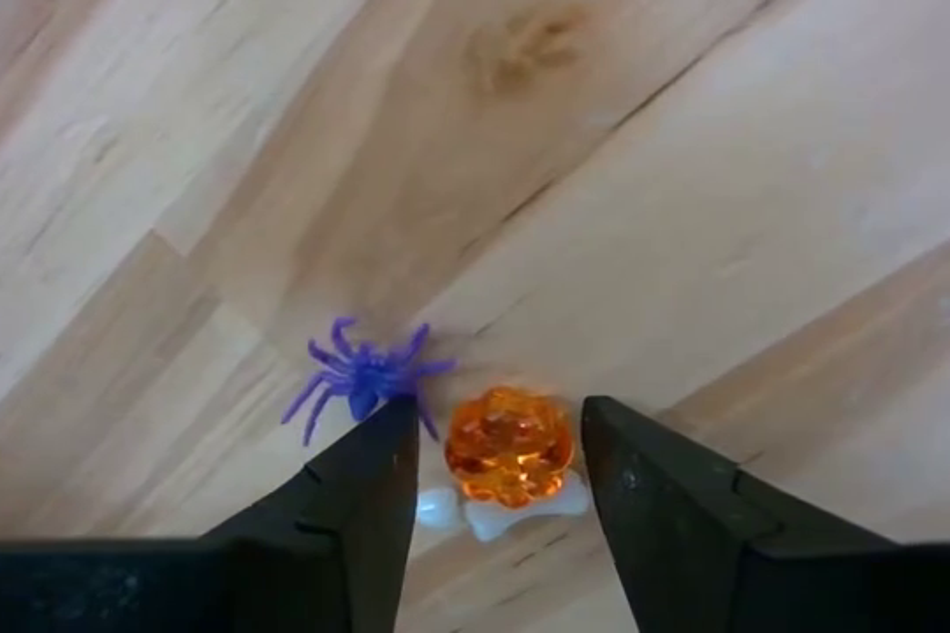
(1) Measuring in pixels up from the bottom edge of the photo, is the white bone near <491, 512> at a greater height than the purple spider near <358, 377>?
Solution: no
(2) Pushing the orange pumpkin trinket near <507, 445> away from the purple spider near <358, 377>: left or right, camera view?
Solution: right
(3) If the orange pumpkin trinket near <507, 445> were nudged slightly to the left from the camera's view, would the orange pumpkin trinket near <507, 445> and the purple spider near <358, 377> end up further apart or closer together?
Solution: closer together
